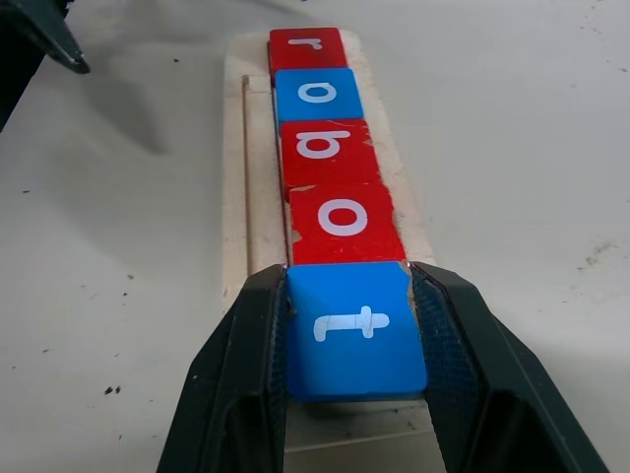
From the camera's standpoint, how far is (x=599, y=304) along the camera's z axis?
4.37 inches

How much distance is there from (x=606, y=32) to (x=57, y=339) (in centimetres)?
27.1

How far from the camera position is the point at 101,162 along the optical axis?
138 mm

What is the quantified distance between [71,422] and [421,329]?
8.5 centimetres

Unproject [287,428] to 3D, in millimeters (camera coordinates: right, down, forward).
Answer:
(-5, 43, 87)

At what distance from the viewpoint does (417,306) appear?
0.09 meters

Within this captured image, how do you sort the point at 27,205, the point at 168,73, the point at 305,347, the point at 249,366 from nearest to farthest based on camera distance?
the point at 249,366 → the point at 305,347 → the point at 27,205 → the point at 168,73

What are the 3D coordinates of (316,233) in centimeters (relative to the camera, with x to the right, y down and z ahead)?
(0.1, -0.1, 10.4)

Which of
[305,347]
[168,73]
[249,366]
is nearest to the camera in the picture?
[249,366]

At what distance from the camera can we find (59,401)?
9.4 cm

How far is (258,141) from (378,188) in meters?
0.05

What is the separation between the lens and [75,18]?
0.619 ft

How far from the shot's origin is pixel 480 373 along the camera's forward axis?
6.2 centimetres

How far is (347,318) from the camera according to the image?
0.09 meters

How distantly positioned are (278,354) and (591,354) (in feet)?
0.28

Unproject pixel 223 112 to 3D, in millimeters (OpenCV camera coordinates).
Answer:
(-34, -48, 150)

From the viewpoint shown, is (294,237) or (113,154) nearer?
(294,237)

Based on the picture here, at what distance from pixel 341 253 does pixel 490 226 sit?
5.6 centimetres

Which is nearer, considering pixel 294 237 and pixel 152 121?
pixel 294 237

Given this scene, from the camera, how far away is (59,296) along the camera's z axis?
0.360 feet

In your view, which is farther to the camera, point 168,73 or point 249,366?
point 168,73

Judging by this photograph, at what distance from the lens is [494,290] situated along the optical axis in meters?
0.11

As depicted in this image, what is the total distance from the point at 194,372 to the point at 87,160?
10.9cm
